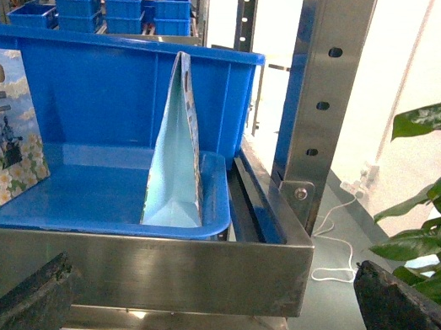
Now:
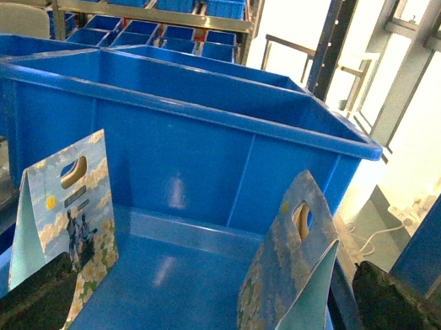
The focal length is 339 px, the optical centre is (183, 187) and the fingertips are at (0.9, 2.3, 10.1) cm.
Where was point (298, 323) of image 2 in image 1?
[176, 144]
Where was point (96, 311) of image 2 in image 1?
[25, 201]
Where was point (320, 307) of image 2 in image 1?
[186, 120]
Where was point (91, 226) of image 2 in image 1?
[15, 132]
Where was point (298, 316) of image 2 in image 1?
[174, 138]
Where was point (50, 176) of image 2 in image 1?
out of view
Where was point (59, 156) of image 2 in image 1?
out of view
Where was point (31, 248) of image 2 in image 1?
out of view
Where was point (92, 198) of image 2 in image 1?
[14, 106]
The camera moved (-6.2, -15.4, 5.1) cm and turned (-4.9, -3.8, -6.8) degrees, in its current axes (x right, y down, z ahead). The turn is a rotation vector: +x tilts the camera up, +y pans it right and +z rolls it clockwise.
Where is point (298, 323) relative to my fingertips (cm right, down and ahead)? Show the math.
Same point in image 1: (176, 144)
Lens distortion: small
Without the rotation = (176, 144) rotated by (4.9, 3.8, 6.8) degrees = (205, 115)
Parallax in y = 115 − 323 = -208 px
Pixels from centre = 115 − 187 = -72 px
Depth = (focal length × move down − pixels from centre × move ahead) ÷ parallax = (339 × (-15.4) − (-72) × 5.1) ÷ (-208) = (-5220.6 − (-367.2)) ÷ (-208) = -4853.4 ÷ (-208) = 23.3 cm
Right of the camera ≈ 8.0 cm
Down from the camera ≈ 9.5 cm
Offset = (right, down, depth) − fingertips = (8.0, 9.5, 23.3) − (0.9, 2.3, 10.1) = (7.1, 7.2, 13.2) cm
Is that point where the fingertips would close? no
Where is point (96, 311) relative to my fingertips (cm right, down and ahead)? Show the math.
Same point in image 1: (25, 201)
Lens distortion: small
Without the rotation = (25, 201) rotated by (4.9, 3.8, 6.8) degrees = (52, 155)
Parallax in y = 155 − 311 = -156 px
Pixels from centre = 155 − 187 = -32 px
Depth = (focal length × move down − pixels from centre × move ahead) ÷ parallax = (339 × (-15.4) − (-32) × 5.1) ÷ (-156) = (-5220.6 − (-163.2)) ÷ (-156) = -5057.4 ÷ (-156) = 32.4 cm
Right of the camera ≈ -8.4 cm
Down from the camera ≈ 12.0 cm
Offset = (right, down, depth) − fingertips = (-8.4, 12.0, 32.4) − (0.9, 2.3, 10.1) = (-9.3, 9.7, 22.3) cm
Is that point where the fingertips would close? no
